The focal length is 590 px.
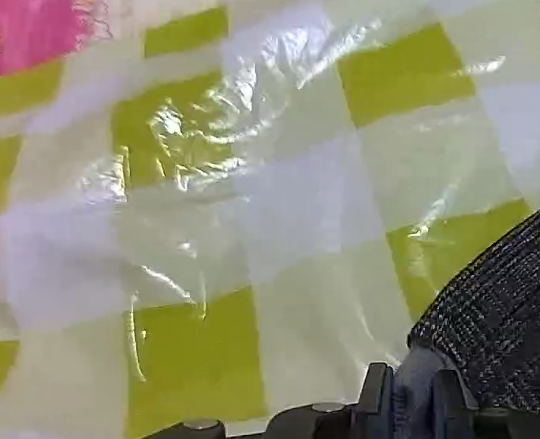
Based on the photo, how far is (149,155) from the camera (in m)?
0.255

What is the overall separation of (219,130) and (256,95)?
0.081 ft

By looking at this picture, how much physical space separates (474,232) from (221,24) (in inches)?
7.72

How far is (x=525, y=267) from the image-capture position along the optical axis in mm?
166

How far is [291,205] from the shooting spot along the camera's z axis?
228mm

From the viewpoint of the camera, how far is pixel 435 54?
0.254 m

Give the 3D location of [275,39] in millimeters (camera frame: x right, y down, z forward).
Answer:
(0, -90, 287)

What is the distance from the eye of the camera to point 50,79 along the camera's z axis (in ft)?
1.095

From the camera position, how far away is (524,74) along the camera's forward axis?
23.0 cm

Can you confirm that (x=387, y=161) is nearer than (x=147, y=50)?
Yes

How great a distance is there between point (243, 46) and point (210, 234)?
10.9 cm

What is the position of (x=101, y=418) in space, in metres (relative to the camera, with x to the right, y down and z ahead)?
(-0.063, 0.069, 0.197)

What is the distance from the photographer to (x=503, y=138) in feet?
0.701

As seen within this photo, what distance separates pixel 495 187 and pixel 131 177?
15.0 centimetres

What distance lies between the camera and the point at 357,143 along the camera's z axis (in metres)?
0.236

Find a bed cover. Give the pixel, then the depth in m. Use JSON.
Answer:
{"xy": [331, 91], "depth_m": 0.257}

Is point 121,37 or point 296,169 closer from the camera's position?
point 296,169
